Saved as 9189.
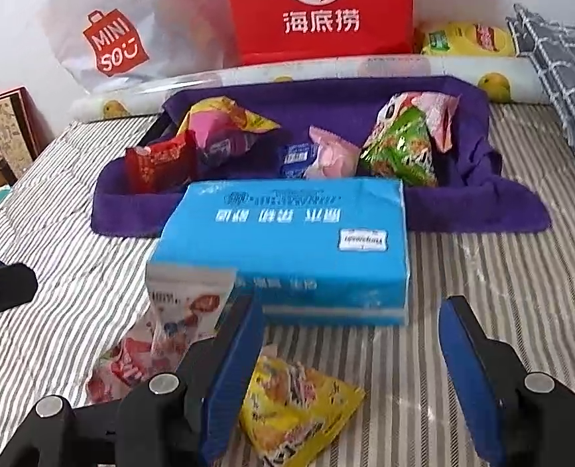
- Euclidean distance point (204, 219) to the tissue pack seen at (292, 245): 6.4 centimetres
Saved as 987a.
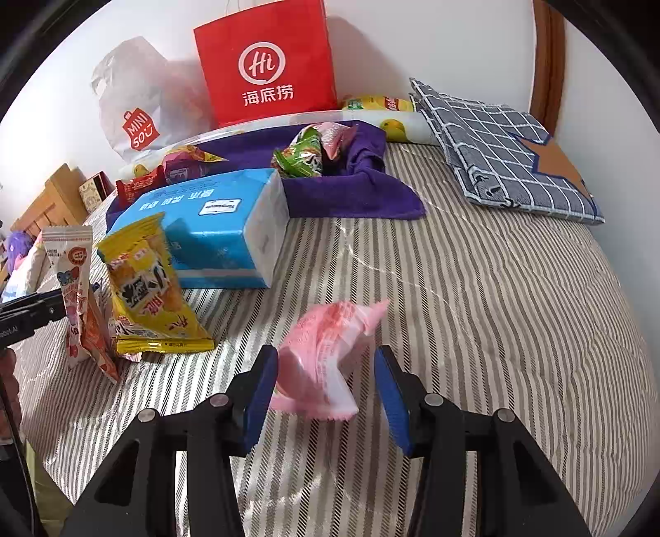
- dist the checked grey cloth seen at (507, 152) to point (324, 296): 32.8 centimetres
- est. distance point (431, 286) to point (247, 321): 12.6 centimetres
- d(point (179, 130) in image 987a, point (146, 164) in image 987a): 9.7 centimetres
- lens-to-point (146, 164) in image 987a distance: 37.8 centimetres
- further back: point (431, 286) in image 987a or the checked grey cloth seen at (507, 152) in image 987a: the checked grey cloth seen at (507, 152) in image 987a
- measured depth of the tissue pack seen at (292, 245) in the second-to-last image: 23.2 centimetres
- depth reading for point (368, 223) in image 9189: 23.4 centimetres
